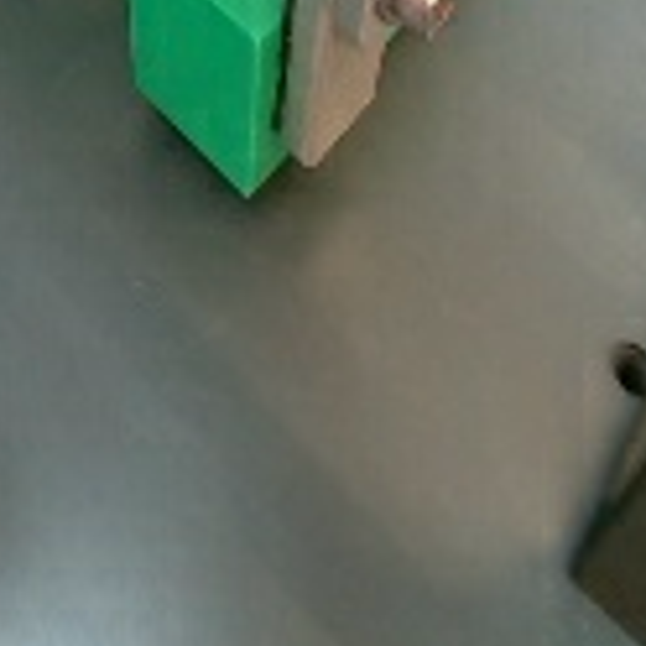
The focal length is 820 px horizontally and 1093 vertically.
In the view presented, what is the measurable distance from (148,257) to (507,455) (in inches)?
2.55

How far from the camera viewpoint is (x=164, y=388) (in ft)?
0.442

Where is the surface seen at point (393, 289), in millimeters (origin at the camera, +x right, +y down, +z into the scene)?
(12, -5, 148)

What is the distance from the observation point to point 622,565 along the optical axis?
0.121m

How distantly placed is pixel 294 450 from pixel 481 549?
30 millimetres

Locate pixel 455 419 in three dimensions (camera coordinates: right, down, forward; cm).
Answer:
(2.1, 1.1, 14.0)

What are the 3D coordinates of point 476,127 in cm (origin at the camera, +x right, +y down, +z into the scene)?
(3.0, -2.9, 16.5)

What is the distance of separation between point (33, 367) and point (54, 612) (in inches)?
1.22

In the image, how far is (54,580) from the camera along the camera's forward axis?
120 mm

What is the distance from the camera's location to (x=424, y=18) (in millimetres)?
119

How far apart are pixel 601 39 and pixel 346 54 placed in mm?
72

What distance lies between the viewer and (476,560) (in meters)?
0.131

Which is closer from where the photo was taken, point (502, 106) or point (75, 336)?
point (75, 336)

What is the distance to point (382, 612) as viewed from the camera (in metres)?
0.126

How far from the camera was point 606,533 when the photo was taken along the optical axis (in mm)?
120

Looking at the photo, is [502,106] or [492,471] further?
[502,106]

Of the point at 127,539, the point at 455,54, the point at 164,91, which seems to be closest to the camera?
the point at 127,539

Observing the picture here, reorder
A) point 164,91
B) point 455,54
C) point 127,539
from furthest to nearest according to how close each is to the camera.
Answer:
point 455,54 > point 164,91 > point 127,539

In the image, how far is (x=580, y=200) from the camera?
0.161 metres

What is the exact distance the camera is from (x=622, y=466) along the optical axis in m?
0.136

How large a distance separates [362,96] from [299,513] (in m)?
0.057

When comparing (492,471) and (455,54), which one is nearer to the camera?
(492,471)
